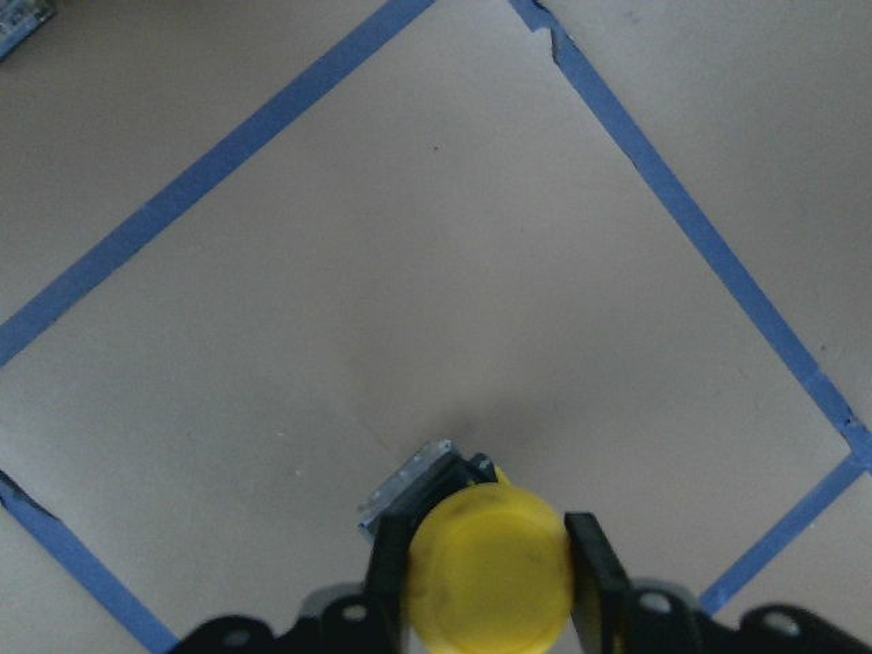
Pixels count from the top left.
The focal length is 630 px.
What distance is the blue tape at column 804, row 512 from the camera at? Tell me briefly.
Estimated at 24.6 centimetres.
